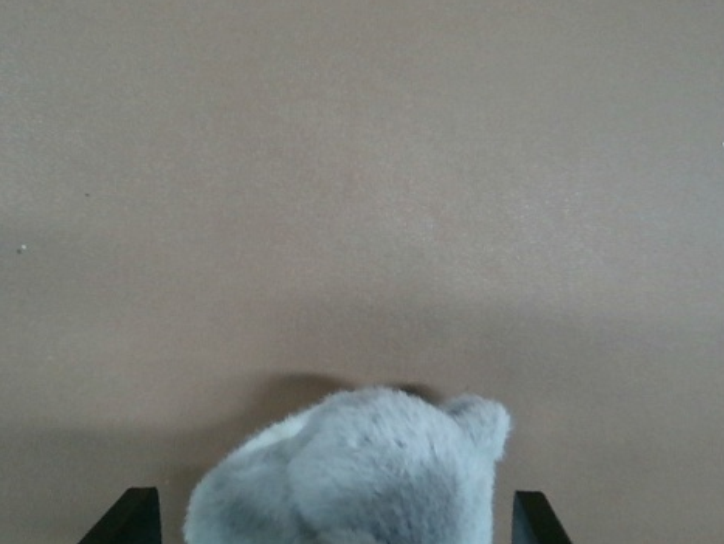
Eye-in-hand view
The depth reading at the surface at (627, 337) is 23.9cm.
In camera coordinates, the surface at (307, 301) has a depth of 20.7cm.
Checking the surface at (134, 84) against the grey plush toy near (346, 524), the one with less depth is the grey plush toy near (346, 524).
